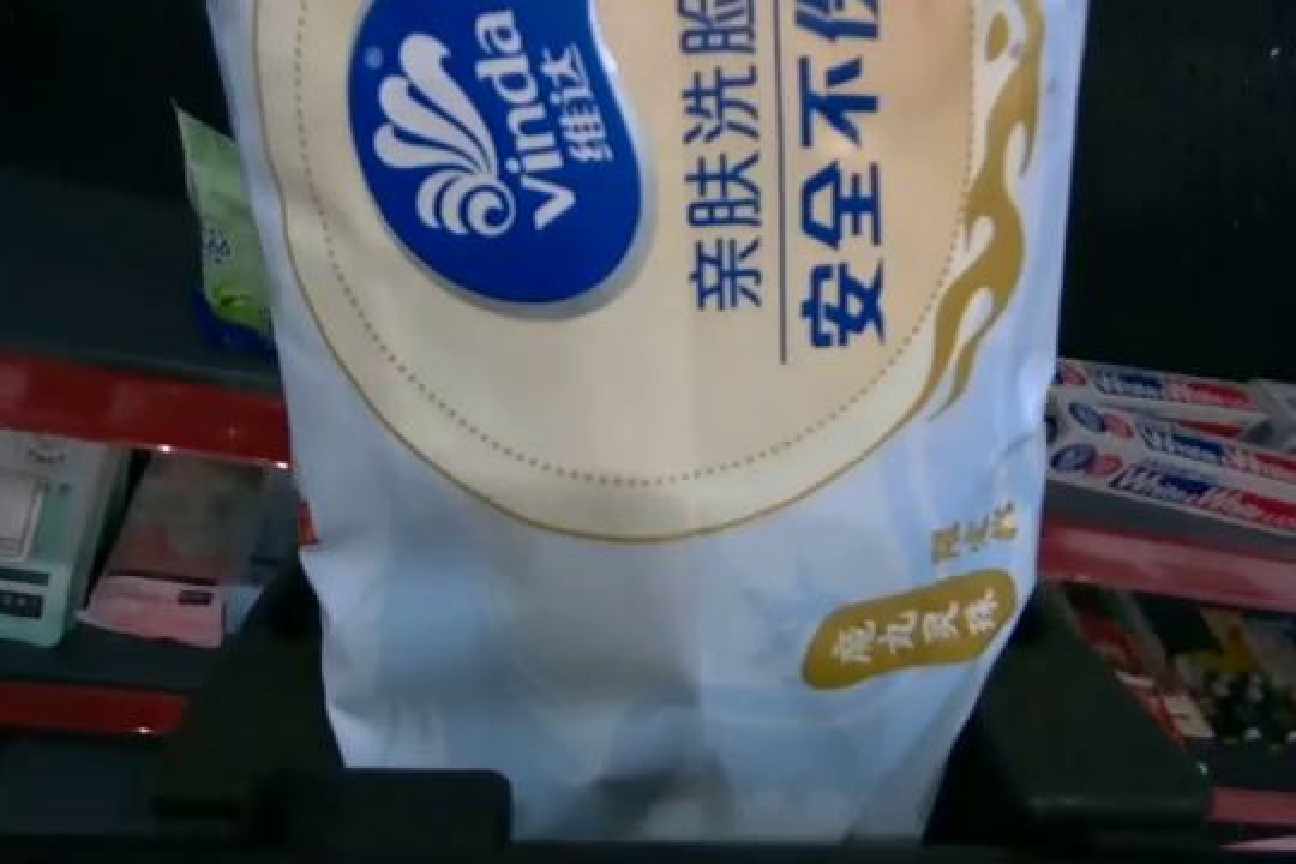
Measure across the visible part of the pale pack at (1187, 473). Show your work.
Real span ≈ 5.1 cm
Opposite edges: (1177, 510), (1199, 432)
Span in the image = √((1199 − 1177)² + (510 − 432)²) = 81 px
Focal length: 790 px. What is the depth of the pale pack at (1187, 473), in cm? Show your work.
Distance from the camera = focal length × real span / span in the image = 790 × 5.1 / 81 = 49.7 cm
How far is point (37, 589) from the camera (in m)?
0.667
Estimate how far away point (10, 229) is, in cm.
42.2
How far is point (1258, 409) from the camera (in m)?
0.541
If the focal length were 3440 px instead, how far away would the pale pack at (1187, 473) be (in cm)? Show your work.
Distance from the camera = focal length × real span / span in the image = 3440 × 5.1 / 81 = 216.6 cm
